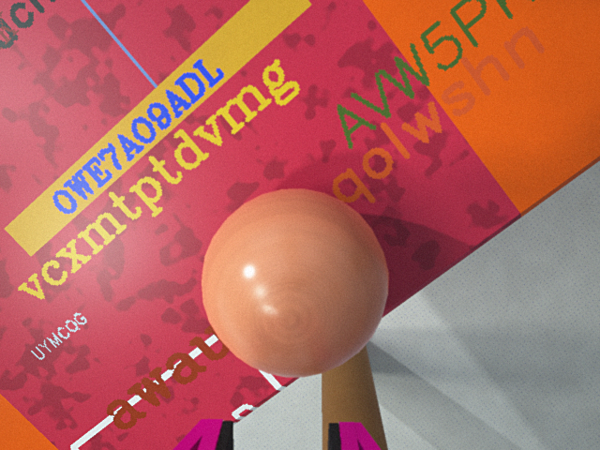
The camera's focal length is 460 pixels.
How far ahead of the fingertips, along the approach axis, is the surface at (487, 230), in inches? Roughly 1.5 inches.
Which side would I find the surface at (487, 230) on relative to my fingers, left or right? Going by the photo, right.
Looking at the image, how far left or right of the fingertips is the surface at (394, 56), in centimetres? Maybe 2.7 centimetres right.
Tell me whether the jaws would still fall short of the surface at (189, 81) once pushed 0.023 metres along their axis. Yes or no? Yes.
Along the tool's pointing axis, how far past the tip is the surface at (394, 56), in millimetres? Something like 40 millimetres.
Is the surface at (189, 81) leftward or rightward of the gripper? Pretty sure it's left.
